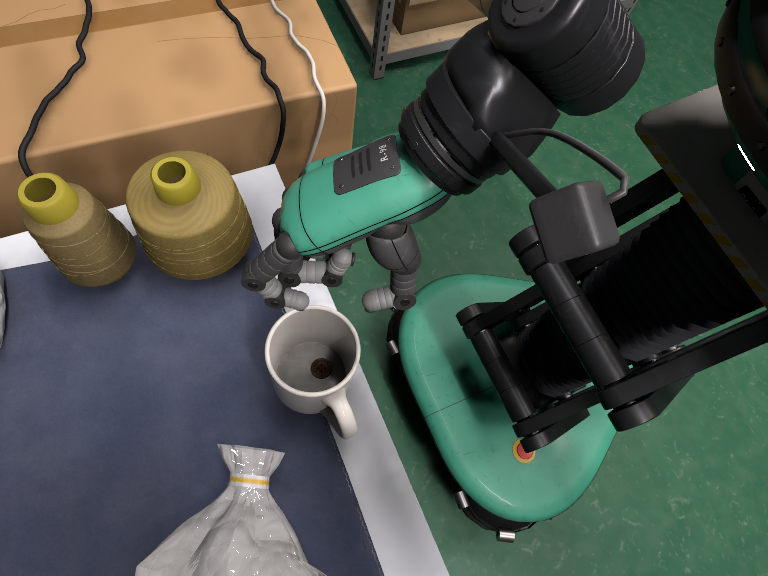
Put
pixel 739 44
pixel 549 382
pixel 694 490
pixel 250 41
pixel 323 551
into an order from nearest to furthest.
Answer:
pixel 739 44
pixel 323 551
pixel 250 41
pixel 549 382
pixel 694 490

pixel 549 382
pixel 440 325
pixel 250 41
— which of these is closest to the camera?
pixel 250 41

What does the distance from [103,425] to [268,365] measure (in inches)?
7.39

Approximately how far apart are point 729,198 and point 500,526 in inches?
32.02

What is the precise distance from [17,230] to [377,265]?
2.723ft

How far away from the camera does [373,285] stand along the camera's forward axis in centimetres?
138.1

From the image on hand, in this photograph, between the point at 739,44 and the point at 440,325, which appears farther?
the point at 440,325

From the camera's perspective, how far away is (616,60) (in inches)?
8.82

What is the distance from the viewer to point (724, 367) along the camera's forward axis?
55.47 inches

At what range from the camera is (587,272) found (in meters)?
0.777

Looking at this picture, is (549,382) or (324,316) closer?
(324,316)

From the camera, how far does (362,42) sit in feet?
5.462

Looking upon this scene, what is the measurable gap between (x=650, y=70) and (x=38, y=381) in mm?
2138

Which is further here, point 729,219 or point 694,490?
point 694,490

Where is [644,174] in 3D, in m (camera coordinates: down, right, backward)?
(-0.382, 0.876, -1.659)

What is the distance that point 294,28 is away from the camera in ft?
2.891

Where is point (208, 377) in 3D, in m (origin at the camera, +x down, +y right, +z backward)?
(0.088, -0.173, -0.487)

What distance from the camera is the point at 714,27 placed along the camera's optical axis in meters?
2.014

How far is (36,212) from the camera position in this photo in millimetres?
402

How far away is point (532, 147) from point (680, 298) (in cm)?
43.3

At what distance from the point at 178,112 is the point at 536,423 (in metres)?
0.753

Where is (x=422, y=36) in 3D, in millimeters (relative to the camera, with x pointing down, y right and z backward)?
(-842, 129, -1652)

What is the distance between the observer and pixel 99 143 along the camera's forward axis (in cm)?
74.9
